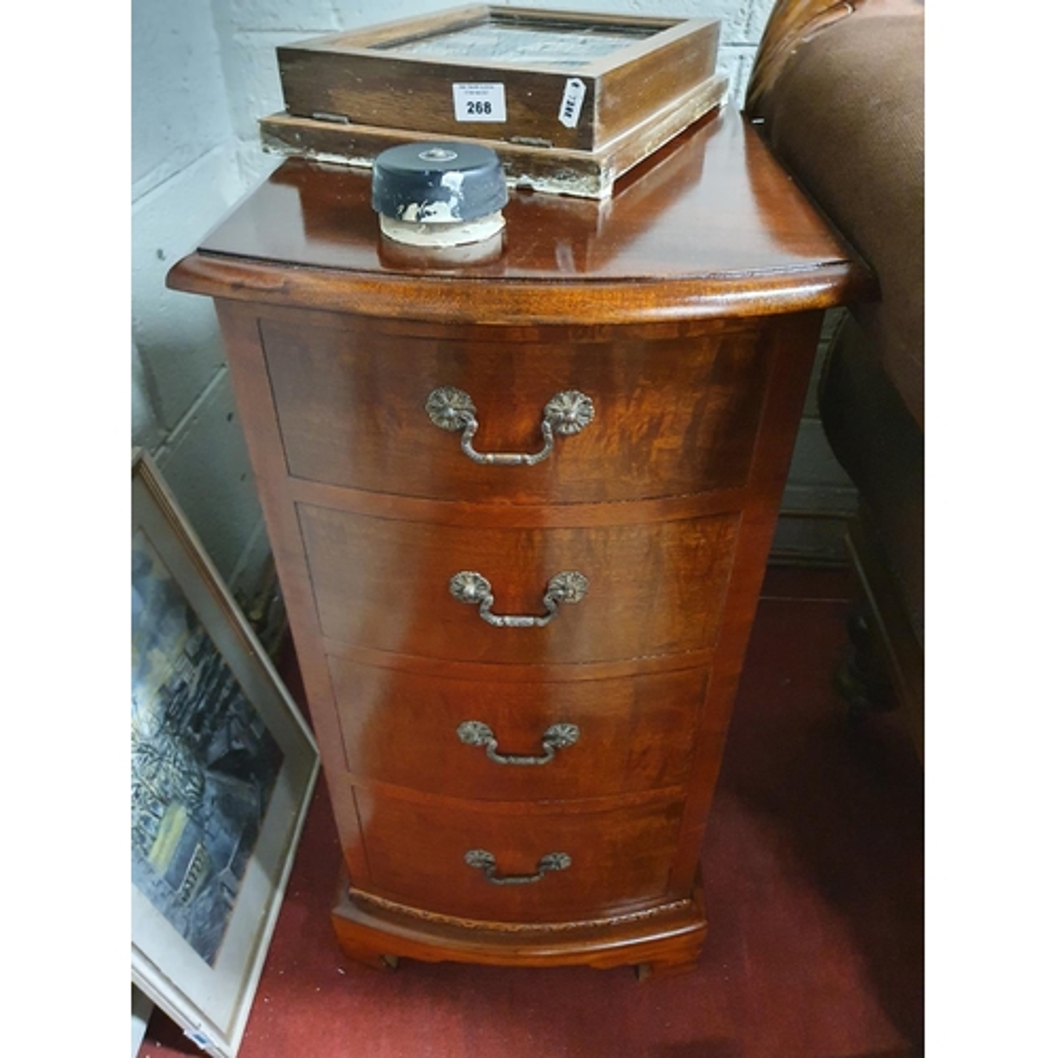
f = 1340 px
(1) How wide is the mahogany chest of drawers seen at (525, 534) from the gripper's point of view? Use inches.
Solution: approx. 17.3 in
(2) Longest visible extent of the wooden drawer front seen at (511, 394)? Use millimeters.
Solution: approx. 392 mm
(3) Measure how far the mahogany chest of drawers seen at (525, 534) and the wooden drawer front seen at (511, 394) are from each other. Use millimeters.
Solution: approx. 141 mm
